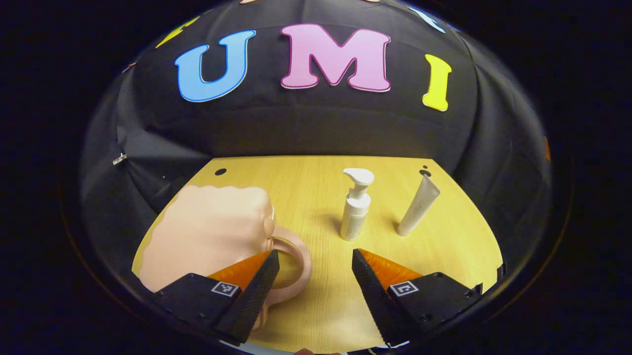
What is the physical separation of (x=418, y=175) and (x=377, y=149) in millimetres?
206

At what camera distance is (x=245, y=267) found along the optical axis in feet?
0.330

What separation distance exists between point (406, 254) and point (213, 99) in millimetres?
770

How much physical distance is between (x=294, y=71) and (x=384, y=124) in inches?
15.16

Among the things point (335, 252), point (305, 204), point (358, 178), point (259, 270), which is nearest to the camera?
point (259, 270)

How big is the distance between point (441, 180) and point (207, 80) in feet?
3.157

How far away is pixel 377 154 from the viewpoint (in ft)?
2.035

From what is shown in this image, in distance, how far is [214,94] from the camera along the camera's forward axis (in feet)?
1.270

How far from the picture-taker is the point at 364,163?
0.579 metres

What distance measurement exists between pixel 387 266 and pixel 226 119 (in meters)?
0.645

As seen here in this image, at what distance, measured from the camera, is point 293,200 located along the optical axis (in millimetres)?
420

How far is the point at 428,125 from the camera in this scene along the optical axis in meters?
0.509

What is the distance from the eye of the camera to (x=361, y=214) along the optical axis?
0.838 feet

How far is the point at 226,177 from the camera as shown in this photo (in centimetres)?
53.4

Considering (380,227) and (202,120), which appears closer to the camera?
(380,227)

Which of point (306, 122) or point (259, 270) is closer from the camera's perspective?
point (259, 270)

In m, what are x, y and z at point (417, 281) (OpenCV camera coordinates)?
(0.063, 0.071, 0.063)

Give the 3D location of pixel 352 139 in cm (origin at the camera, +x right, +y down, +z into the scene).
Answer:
(14.2, -17.9, 57.4)

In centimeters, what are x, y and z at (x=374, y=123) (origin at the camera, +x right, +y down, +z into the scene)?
(21.6, -24.2, 52.1)

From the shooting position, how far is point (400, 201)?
40.0cm

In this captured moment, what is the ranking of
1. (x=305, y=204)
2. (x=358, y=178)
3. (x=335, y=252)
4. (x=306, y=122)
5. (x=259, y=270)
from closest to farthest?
(x=259, y=270), (x=358, y=178), (x=335, y=252), (x=305, y=204), (x=306, y=122)

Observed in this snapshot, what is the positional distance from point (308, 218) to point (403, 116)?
0.534 metres

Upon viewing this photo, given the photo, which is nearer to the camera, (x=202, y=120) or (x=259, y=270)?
(x=259, y=270)
